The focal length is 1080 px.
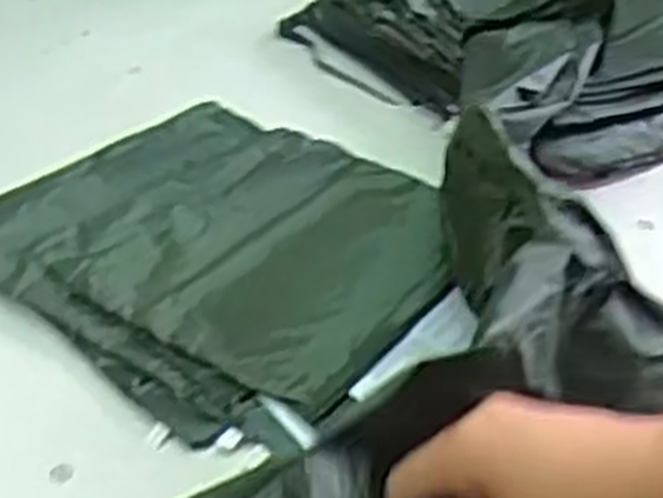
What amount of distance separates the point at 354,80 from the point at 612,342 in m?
0.498

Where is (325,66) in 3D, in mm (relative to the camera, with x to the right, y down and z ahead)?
(-5, -178, 1054)

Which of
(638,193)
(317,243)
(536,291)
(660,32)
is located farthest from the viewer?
(660,32)

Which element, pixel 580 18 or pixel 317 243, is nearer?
pixel 317 243

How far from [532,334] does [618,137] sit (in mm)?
474

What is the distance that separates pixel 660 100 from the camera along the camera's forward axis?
0.999 metres

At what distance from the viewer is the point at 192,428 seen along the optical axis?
2.187 ft

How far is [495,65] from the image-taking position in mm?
959

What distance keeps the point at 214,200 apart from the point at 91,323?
0.163m

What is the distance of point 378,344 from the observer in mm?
733

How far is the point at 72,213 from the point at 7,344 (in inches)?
5.73

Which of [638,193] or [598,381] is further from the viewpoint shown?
[638,193]

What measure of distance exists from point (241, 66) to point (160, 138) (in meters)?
0.189

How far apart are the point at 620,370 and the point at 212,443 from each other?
0.247 m

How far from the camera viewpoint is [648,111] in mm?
986

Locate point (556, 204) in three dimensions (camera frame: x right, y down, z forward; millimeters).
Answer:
(129, -25, 621)

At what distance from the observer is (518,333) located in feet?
1.724

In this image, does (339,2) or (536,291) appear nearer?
(536,291)

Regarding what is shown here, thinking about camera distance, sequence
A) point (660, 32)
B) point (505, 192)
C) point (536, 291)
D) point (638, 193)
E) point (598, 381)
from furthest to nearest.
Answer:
point (660, 32), point (638, 193), point (505, 192), point (598, 381), point (536, 291)

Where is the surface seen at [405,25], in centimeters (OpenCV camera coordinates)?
(7.3, -22.1, 106.6)

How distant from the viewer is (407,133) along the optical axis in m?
1.018

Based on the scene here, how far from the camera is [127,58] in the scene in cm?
109.7

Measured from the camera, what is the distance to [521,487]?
43.7 centimetres
